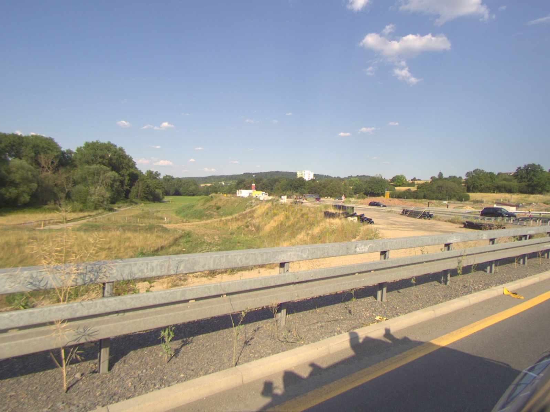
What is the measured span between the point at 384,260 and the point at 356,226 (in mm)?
18739

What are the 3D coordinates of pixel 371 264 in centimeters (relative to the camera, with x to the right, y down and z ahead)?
(322, 190, 1164)

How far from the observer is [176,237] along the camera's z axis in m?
61.1

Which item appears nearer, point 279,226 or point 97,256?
point 97,256

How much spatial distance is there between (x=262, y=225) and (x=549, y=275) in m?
66.5

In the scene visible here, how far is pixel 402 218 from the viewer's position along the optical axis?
4892cm

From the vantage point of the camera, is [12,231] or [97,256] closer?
[97,256]

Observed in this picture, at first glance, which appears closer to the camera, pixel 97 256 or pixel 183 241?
pixel 97 256

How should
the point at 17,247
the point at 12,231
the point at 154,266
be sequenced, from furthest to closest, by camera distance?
the point at 12,231 > the point at 17,247 > the point at 154,266

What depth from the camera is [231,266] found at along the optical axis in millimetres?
40875

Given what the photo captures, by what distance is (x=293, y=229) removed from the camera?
175 ft

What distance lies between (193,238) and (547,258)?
58312 mm

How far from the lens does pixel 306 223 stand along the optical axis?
51712 mm

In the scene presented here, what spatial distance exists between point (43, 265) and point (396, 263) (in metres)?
39.8

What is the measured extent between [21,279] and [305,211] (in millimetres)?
43986

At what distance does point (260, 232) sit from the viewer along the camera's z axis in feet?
228

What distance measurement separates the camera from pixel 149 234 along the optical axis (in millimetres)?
63673

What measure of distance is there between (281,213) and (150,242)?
94.7 ft

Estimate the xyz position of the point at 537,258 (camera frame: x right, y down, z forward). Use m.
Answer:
(7.24, 1.38, 9.79)

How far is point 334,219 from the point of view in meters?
40.9

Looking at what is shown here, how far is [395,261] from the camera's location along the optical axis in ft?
41.5

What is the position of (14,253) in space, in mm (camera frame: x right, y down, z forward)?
(-33478, 5945, 42579)

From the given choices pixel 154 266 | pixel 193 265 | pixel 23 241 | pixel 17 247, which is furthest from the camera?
pixel 23 241
